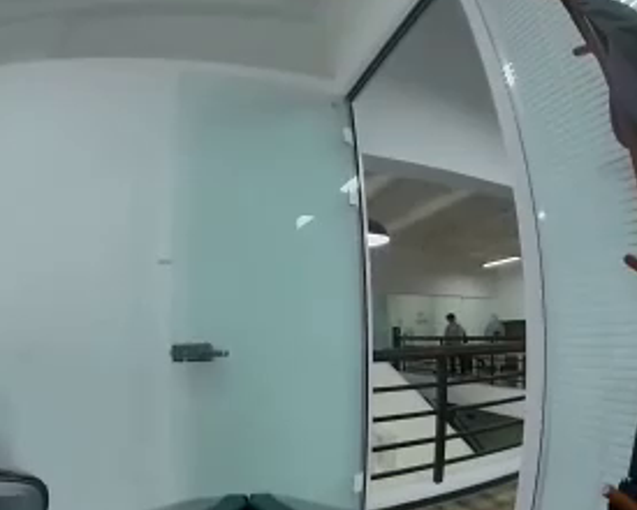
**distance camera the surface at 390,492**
5.9 feet, roughly.

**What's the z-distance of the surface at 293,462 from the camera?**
4.4 feet.

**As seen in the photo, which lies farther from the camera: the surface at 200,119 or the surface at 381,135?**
the surface at 381,135

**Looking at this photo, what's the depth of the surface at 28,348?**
It's 3.4 feet away.

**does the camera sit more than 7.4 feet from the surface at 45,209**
no

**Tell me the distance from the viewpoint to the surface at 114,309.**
About 4.0 feet from the camera.

